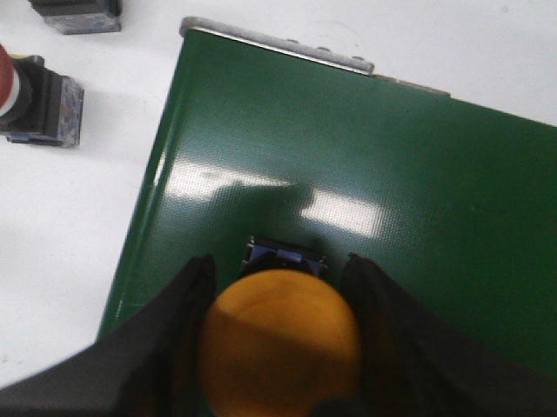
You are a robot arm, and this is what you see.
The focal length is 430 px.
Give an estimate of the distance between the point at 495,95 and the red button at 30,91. 0.238 m
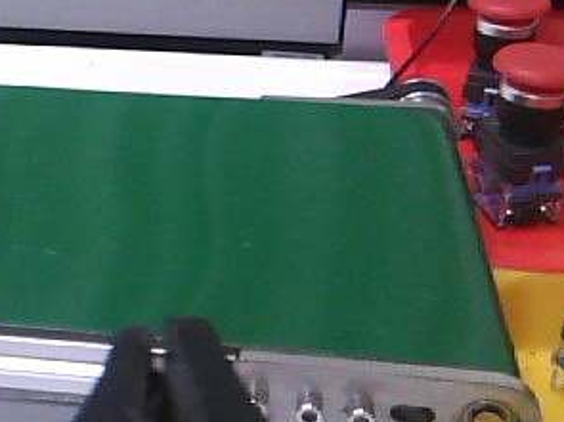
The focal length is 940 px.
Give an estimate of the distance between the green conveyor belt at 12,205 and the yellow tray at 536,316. 0.197 m
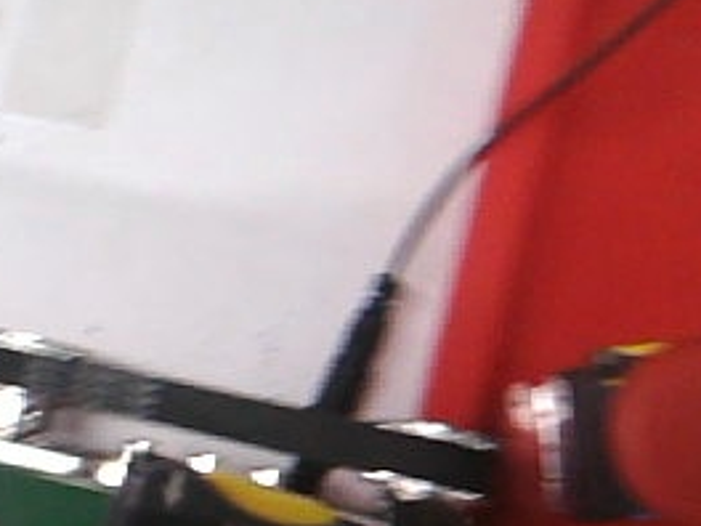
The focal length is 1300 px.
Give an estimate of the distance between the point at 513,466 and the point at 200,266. 0.093 m
